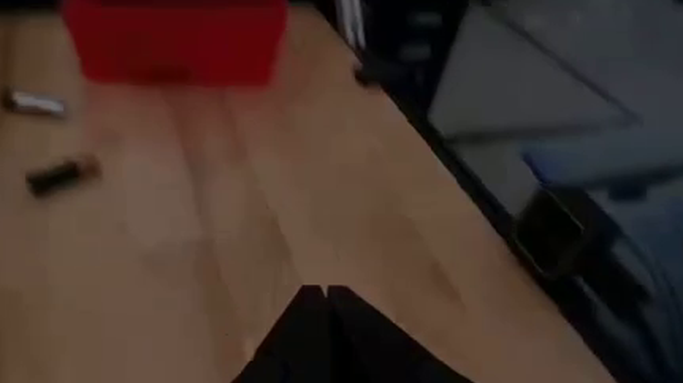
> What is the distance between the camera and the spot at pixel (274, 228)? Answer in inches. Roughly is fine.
Approximately 13 inches.
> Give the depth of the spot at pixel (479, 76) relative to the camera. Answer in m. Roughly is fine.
Around 2.30 metres.
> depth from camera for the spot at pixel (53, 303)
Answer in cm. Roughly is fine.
Maybe 26 centimetres.
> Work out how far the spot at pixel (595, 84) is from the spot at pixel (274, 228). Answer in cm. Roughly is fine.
About 243 centimetres, straight-line.
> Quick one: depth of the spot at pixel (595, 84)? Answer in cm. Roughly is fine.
The spot at pixel (595, 84) sits about 242 centimetres away.
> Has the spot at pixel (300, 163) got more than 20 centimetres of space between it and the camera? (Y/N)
Y
